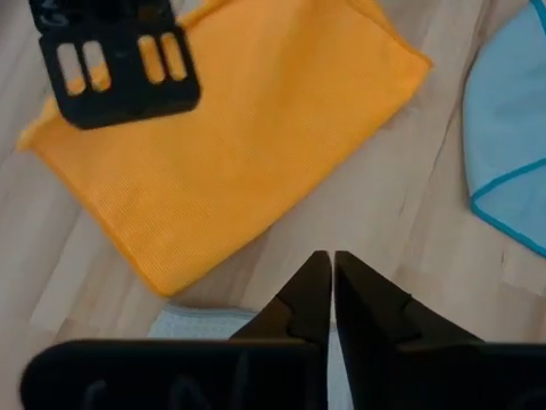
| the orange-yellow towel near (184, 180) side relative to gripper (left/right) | Left. |
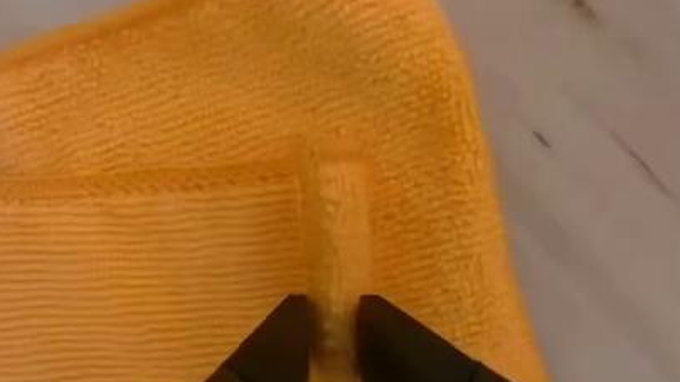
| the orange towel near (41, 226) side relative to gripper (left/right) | Left. |
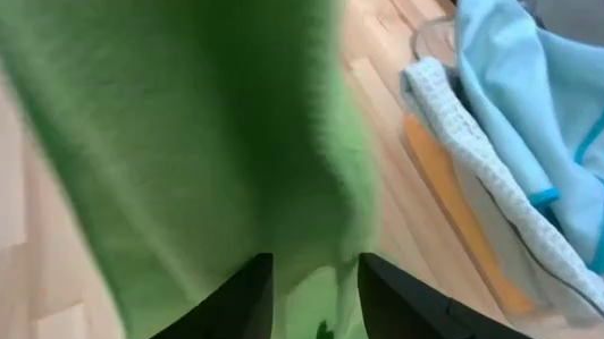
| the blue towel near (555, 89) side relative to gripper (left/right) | Right. |
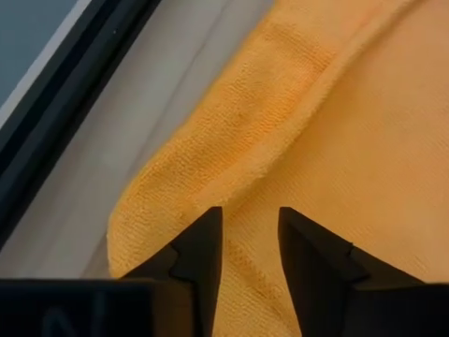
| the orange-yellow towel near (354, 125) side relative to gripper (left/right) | Right. |
